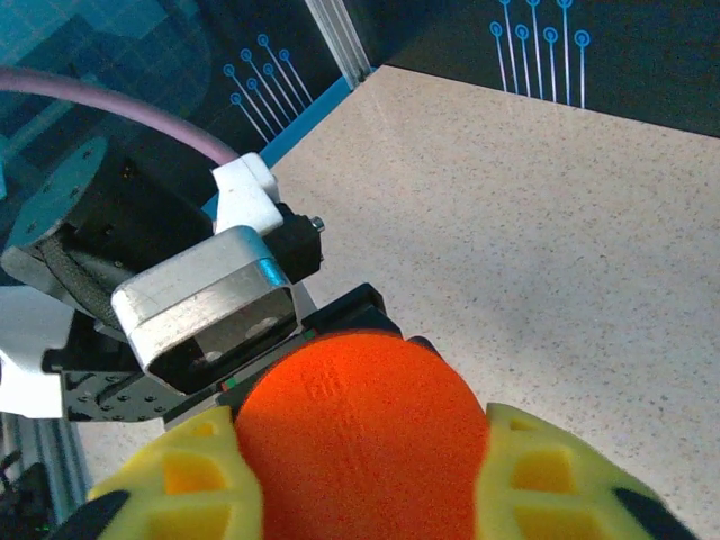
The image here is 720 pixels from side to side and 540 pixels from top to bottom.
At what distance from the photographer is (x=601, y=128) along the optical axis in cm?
48.3

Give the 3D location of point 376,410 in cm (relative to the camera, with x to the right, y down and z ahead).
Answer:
(0.3, 2.5, 8.2)

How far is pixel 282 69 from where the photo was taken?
73.5 cm

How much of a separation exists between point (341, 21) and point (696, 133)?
1.801 feet

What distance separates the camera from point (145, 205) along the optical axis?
178mm

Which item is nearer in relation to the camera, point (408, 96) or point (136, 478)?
point (136, 478)

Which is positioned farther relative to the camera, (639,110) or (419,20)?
(419,20)

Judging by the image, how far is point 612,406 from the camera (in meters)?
0.33

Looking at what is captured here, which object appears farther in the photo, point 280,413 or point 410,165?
point 410,165

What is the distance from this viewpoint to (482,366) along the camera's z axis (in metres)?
0.39

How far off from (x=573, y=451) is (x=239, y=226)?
0.304ft

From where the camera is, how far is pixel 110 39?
575 millimetres

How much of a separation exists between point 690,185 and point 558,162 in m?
0.12

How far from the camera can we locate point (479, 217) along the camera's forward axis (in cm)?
48.5

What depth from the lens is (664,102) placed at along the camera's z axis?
0.43 metres

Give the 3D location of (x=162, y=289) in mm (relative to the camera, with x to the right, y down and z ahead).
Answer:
(-49, 4, 108)

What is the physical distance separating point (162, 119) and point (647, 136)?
1.584ft
